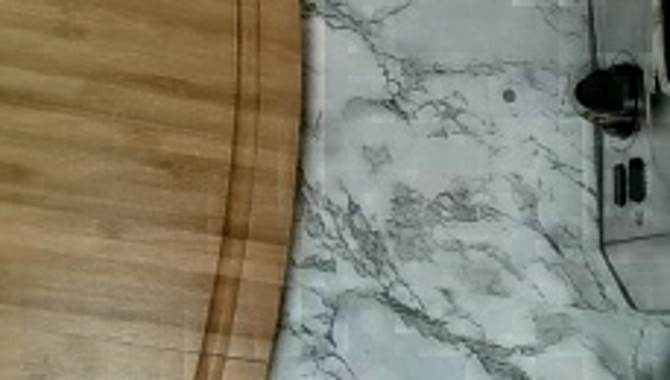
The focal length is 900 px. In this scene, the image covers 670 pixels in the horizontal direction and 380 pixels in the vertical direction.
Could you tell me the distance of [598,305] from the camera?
0.380 m

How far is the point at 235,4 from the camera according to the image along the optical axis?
1.192 feet

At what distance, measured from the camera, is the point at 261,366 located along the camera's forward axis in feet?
1.149

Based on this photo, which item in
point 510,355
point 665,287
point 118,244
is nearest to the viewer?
point 665,287

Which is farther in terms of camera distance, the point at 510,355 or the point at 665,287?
the point at 510,355

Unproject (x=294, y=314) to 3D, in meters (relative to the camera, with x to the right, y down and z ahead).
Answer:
(-0.016, 0.050, 0.370)

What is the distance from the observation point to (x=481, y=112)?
386 mm

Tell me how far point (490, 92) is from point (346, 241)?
0.295 feet

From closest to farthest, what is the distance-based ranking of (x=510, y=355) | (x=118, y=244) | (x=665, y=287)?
(x=665, y=287) < (x=118, y=244) < (x=510, y=355)

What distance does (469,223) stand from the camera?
0.380 m

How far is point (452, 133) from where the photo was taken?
1.260ft

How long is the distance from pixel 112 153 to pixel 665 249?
20.8 centimetres

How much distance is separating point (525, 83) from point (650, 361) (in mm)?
130

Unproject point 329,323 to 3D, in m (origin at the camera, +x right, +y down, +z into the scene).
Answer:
(-0.002, 0.054, 0.371)

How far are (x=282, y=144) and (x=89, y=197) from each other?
0.076 meters

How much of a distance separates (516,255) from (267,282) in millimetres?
106

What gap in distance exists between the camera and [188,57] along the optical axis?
1.184ft

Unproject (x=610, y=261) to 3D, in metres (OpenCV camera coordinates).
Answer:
(0.109, 0.028, 0.353)

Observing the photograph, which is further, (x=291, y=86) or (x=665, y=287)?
(x=291, y=86)

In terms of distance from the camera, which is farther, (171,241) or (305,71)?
(305,71)

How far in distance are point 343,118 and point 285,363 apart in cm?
10.3

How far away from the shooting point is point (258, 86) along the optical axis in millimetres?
362

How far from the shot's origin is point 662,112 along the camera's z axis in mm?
305
